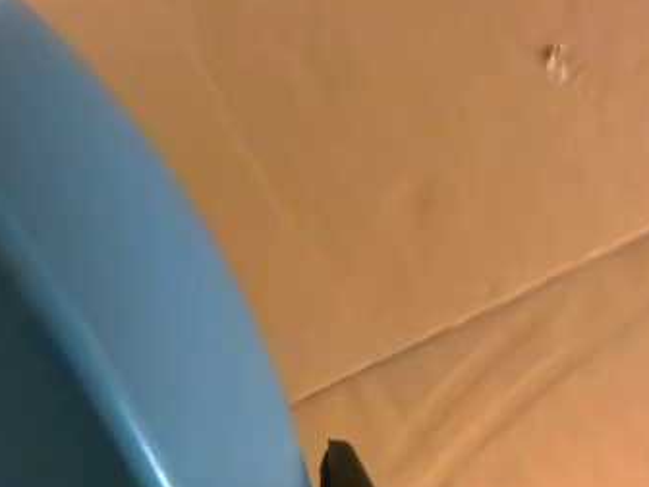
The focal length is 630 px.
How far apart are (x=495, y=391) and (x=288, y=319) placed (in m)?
0.16

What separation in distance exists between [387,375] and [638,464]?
0.17m

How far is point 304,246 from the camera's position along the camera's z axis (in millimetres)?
460

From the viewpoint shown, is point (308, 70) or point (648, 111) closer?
point (648, 111)

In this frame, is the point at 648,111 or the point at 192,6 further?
the point at 192,6

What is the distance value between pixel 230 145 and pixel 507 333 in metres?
0.23

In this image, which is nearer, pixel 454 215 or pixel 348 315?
pixel 454 215

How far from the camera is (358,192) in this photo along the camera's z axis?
1.427ft

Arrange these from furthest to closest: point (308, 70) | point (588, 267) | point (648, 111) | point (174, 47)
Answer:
point (174, 47), point (308, 70), point (588, 267), point (648, 111)

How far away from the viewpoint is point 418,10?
0.39 m

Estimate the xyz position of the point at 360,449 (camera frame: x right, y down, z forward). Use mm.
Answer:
(28, 161, 486)

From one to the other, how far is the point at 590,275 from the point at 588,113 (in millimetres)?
99

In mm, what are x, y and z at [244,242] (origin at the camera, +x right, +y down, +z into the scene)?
(-61, 0, 476)

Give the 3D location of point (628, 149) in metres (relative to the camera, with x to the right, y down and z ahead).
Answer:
(0.174, -0.054, 0.370)

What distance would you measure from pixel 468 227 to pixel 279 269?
0.470ft

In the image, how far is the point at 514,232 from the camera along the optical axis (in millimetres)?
405

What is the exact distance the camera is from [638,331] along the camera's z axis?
15.49 inches

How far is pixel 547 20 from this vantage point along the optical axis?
367 mm

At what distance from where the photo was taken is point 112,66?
0.48m

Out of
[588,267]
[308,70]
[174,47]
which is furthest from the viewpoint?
[174,47]

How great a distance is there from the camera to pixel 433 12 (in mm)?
387

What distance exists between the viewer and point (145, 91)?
475 mm

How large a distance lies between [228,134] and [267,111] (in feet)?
0.12
